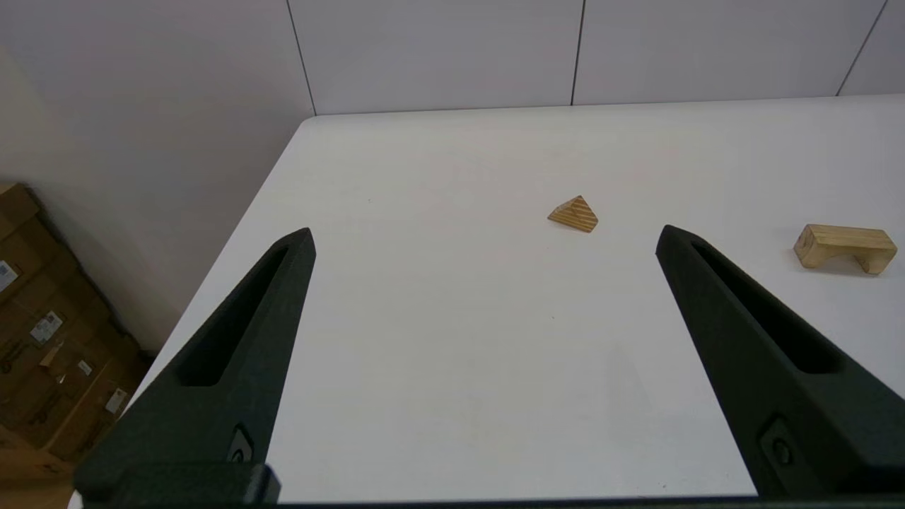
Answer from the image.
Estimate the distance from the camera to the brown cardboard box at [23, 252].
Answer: Roughly 886 millimeters
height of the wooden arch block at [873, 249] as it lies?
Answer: Roughly 38 millimeters
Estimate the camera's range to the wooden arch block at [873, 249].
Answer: Roughly 382 millimeters
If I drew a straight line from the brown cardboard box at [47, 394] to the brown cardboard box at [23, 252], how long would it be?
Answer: Roughly 309 millimeters
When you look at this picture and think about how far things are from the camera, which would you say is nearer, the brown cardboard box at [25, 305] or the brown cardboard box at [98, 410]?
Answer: The brown cardboard box at [25, 305]
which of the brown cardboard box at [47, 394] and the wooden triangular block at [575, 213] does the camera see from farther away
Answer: The brown cardboard box
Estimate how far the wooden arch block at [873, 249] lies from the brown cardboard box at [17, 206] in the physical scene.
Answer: Roughly 1298 millimeters
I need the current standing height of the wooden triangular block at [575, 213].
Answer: Roughly 16 millimeters
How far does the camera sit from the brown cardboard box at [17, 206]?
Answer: Roughly 870 millimeters
